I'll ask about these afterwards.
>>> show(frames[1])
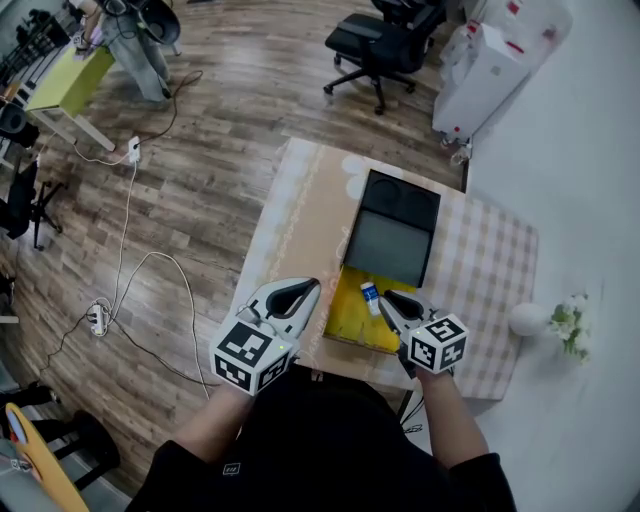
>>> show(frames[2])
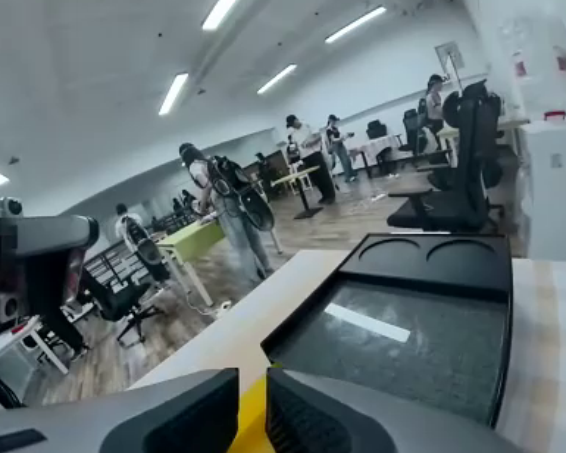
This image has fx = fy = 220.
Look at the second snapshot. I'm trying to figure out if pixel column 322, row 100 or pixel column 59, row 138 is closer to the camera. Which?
pixel column 59, row 138

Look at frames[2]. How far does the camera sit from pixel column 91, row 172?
3.61 m

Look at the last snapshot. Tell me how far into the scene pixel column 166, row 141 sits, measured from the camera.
4.59 m

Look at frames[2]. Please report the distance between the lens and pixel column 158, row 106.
4.31 m

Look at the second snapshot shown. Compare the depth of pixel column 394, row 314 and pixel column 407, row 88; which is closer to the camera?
pixel column 394, row 314

